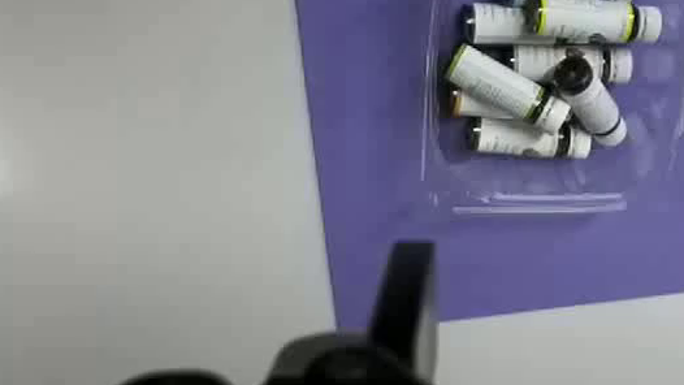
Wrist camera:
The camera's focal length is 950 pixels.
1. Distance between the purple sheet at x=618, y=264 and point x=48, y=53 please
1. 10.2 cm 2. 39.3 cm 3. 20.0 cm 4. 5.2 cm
2
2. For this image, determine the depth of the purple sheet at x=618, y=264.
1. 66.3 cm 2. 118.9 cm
1
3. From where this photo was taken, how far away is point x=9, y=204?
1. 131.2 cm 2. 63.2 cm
2
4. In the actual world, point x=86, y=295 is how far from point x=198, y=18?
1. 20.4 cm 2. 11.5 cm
1
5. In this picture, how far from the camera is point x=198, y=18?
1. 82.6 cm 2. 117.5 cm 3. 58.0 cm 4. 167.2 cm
3
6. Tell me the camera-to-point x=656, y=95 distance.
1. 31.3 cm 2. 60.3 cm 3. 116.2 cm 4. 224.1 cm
2
